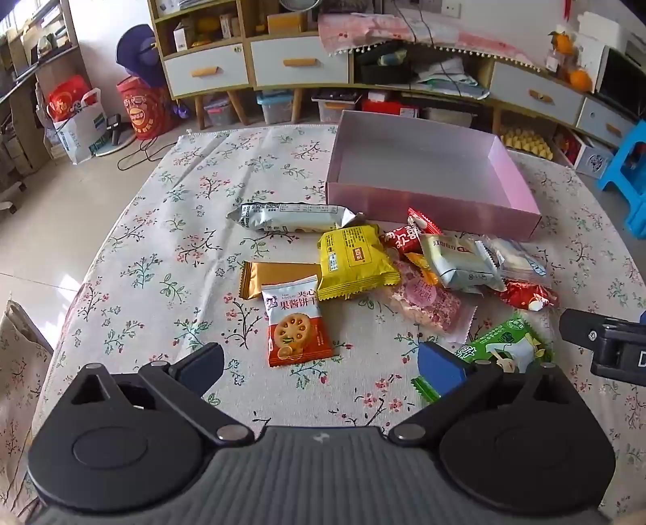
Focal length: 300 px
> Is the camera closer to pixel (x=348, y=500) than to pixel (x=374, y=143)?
yes
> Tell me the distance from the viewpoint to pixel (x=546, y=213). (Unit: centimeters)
33.4 cm
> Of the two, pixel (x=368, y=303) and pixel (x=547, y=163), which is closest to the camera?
pixel (x=368, y=303)
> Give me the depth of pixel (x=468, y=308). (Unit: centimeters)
23.9 cm
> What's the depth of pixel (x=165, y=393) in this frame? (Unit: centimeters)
6.9 cm
